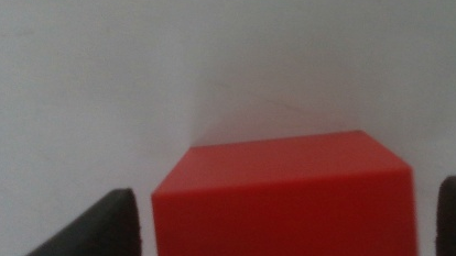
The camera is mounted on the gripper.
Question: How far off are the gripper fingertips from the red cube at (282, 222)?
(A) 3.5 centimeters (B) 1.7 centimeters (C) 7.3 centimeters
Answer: (B)

